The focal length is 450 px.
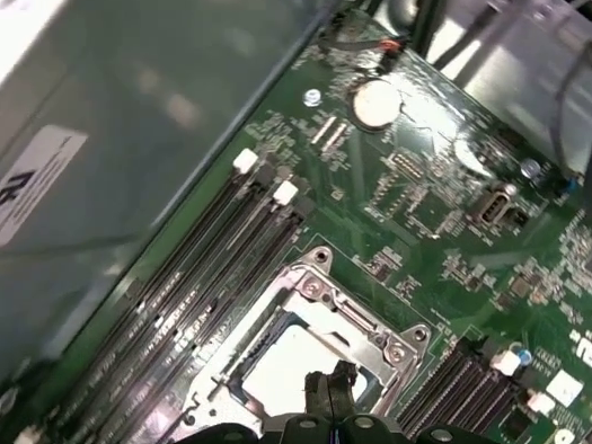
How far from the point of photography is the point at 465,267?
0.198 m

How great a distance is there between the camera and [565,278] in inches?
7.78

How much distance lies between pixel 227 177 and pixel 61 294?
3.11 inches

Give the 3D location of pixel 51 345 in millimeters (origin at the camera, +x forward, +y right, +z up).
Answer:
(194, -106, -54)

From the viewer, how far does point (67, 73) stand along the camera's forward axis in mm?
74

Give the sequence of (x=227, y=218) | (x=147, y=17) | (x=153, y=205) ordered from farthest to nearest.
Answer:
(x=227, y=218) → (x=153, y=205) → (x=147, y=17)

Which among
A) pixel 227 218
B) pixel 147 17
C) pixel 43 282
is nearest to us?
pixel 147 17

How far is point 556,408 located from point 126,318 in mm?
197

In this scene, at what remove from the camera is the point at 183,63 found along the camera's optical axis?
0.363 ft

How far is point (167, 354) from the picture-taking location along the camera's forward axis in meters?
0.200

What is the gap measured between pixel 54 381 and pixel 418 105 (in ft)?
0.671

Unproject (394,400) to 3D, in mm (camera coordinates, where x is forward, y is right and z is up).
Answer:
(198, 43, -79)

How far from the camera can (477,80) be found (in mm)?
209

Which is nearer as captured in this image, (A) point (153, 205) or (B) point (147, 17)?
(B) point (147, 17)

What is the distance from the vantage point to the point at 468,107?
19.6 cm

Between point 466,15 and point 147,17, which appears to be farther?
point 466,15

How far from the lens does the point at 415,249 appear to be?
0.198 meters

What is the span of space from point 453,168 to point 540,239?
5.0cm

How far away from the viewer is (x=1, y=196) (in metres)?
0.083

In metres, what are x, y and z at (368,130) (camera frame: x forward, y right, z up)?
(0.196, 0.032, 0.040)

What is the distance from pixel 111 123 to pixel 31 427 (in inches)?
6.17

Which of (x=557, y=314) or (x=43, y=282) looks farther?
(x=557, y=314)

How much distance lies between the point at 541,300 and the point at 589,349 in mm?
31
